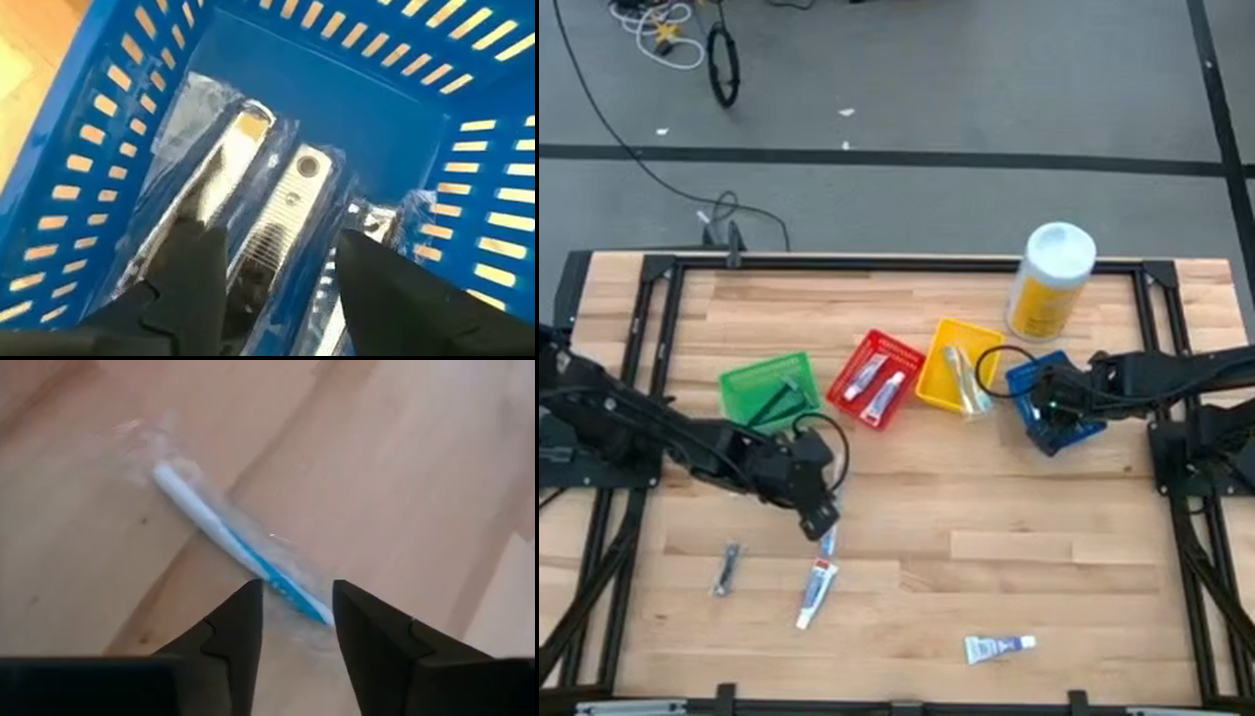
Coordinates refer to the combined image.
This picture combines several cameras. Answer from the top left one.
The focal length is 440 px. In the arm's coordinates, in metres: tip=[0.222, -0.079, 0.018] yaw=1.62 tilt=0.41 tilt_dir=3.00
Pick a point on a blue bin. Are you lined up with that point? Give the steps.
Blue bin: at (103, 125)
Going straight down, the gripper lands at: (278, 232)
Gap right in the image: about -0.045 m
Gap up in the image: about 0.027 m
Image right, in the arm's axes = (cos(yaw), sin(yaw)) = (cos(1.62), sin(1.62)) = (-0.049, 0.999)
Image up, in the arm's axes = (-sin(yaw), cos(yaw)) = (-0.999, -0.049)
Move = gap right * image right + gap up * image up = -0.045 * (-0.049, 0.999) + 0.027 * (-0.999, -0.049) = (-0.025, -0.046) m
Target = tip + move = (0.222, -0.079) + (-0.025, -0.046) = (0.197, -0.125) m
Distance to move = sqrt((-0.025)^2 + (-0.046)^2) = 0.052 m
Lined up (within 0.02 m)? 0.052 >= 0.02, so no
